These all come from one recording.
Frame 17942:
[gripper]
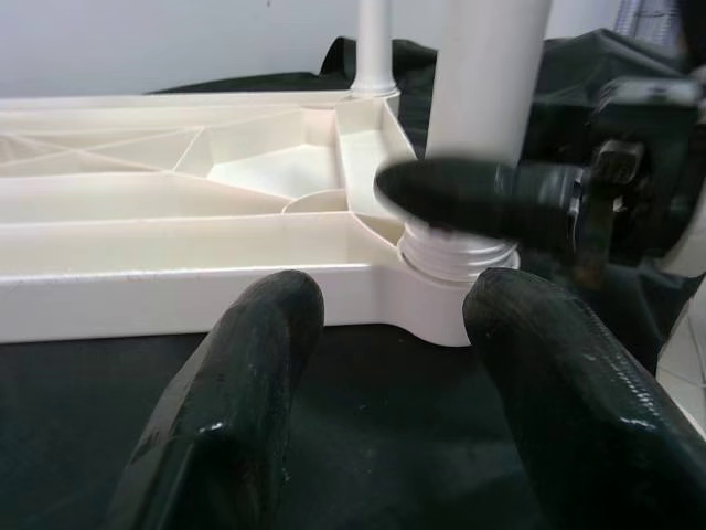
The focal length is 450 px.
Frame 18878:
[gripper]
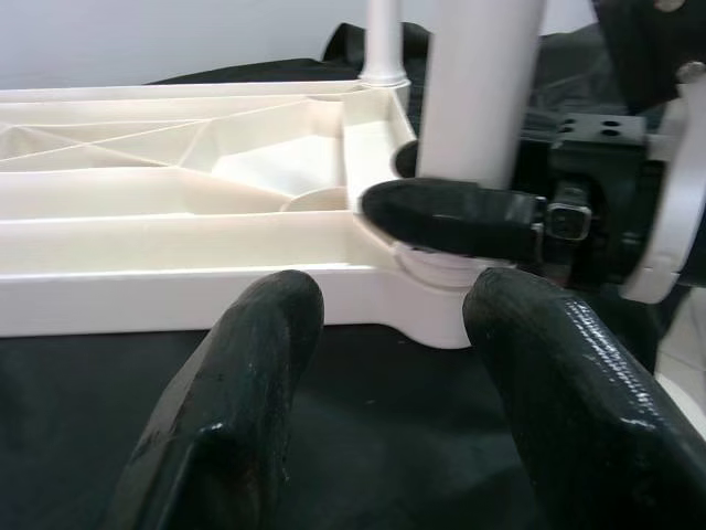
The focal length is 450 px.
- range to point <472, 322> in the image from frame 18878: 96 millimeters.
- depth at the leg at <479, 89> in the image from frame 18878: 131 millimeters.
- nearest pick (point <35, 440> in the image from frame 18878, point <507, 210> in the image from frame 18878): Point <507, 210> in the image from frame 18878.
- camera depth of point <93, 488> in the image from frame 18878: 147 millimeters.
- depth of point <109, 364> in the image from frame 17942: 185 millimeters.
